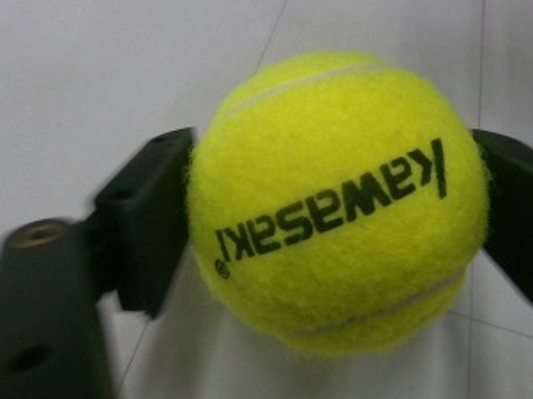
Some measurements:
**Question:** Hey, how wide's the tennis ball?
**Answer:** 5.1 centimeters

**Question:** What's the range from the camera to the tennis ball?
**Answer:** 5.6 centimeters

